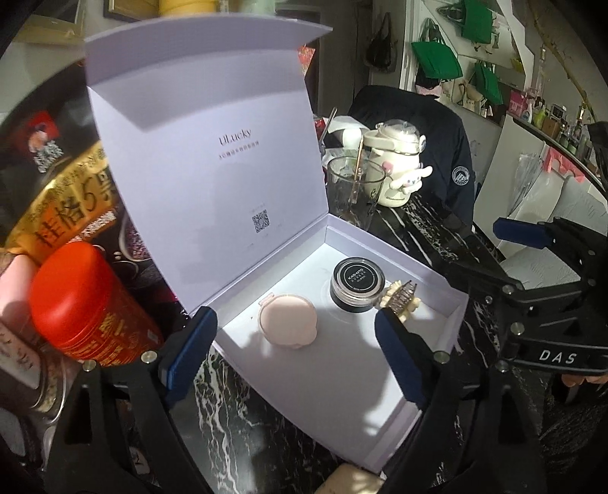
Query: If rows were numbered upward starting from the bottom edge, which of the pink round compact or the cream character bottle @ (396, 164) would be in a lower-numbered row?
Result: The pink round compact.
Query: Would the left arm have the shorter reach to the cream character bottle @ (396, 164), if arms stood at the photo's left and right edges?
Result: No.
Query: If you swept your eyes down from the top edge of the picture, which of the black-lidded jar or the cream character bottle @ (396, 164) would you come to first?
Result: The cream character bottle.
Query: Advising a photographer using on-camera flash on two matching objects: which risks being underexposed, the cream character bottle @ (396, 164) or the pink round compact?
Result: The cream character bottle.
